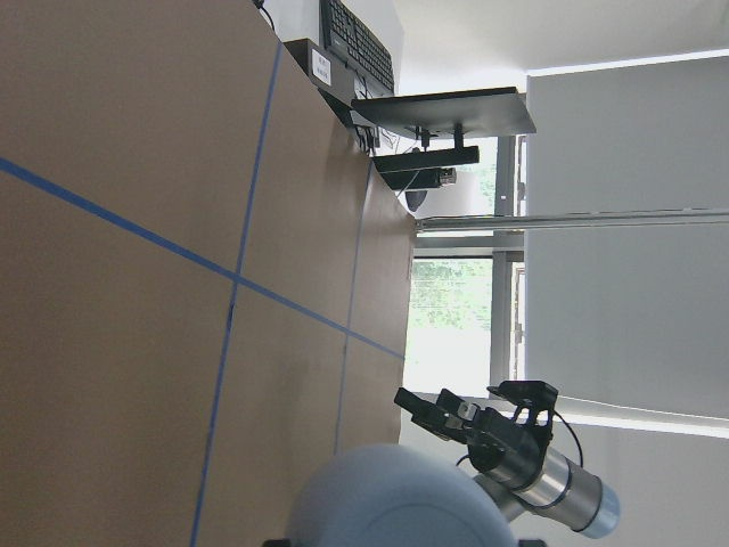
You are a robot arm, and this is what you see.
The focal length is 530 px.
How far into the scene is point [216, 56], counting from the camera? Report lengths in centimetres. Digits only.
66.4
how far away is point [66, 392] from point [242, 442]
Report lengths in centimetres. Digits only.
30.5
How far is point [76, 230] from point [216, 56]? Report lengths in centimetres. Digits only.
31.0
Given 40cm, is point [300, 161] nearer the camera than that? (yes/no)
no
Give me the direct distance from point [300, 161] to point [152, 267]. Report lengths in centimetres. Digits only.
36.7
For this photo, is point [66, 392] or point [242, 442] closer to the camera?
point [66, 392]
